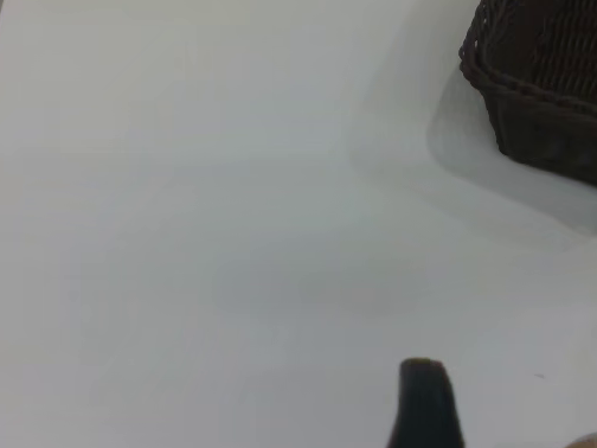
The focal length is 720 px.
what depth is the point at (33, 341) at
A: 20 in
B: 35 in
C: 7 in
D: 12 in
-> A: 20 in
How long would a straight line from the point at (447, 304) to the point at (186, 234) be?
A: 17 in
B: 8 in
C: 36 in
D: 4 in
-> B: 8 in
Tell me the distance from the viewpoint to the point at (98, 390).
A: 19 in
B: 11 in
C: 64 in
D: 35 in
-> A: 19 in
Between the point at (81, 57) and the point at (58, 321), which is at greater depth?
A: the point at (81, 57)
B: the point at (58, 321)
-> A: the point at (81, 57)
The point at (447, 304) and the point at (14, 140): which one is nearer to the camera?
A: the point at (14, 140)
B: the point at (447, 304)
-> B: the point at (447, 304)
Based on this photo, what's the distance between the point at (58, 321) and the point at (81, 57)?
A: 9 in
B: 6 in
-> A: 9 in
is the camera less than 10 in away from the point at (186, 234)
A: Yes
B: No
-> B: No
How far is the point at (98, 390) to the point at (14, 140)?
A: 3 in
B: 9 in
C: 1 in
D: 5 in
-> B: 9 in
